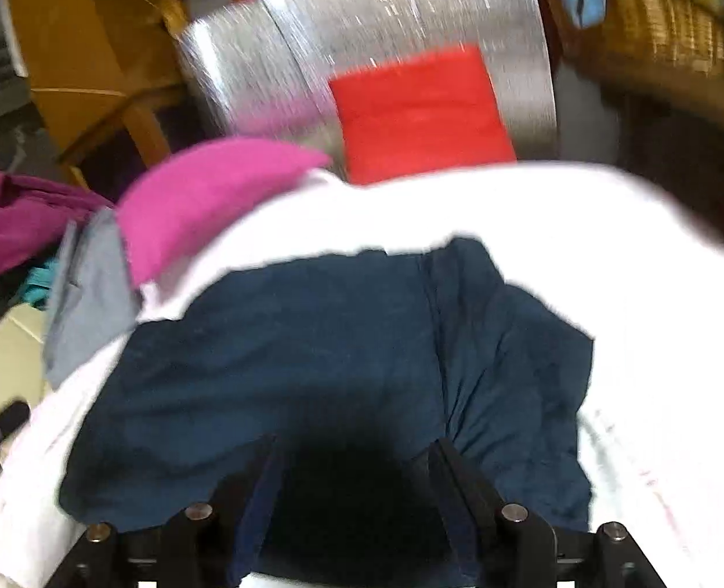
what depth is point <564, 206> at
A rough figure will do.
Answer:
468 mm
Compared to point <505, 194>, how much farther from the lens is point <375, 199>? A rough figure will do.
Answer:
97 mm
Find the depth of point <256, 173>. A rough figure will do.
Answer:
556 mm
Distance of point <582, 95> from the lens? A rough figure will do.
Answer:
731 mm
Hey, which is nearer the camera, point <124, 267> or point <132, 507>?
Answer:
Point <132, 507>
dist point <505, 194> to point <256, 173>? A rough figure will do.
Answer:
407 mm
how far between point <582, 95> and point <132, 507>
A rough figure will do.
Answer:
1192 mm
